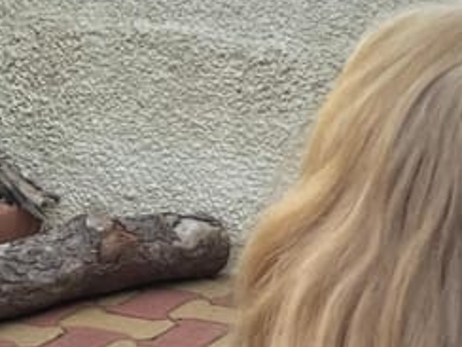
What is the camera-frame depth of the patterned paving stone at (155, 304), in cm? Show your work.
Opposite edges: (108, 303), (193, 292)
Physical size across the view: about 23.9 cm
Size in the image = sqrt((193 - 108)^2 + (303 - 292)^2) = 86 px
Focal length: about 1690 px
Depth = focal length * physical size / size in the image = 1690 * 23.9 / 86 = 469.7 cm
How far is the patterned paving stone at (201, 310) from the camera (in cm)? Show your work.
Opposite edges: (171, 313), (233, 319)
Physical size across the view: about 17.1 cm
Size in the image = sqrt((233 - 171)^2 + (319 - 313)^2) = 62 px
Depth = focal length * physical size / size in the image = 1690 * 17.1 / 62 = 466.1 cm
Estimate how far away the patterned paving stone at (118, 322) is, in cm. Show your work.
Opposite edges: (67, 310), (168, 328)
Physical size across the view: about 27.9 cm
Size in the image = sqrt((168 - 67)^2 + (328 - 310)^2) = 103 px
Depth = focal length * physical size / size in the image = 1690 * 27.9 / 103 = 457.8 cm
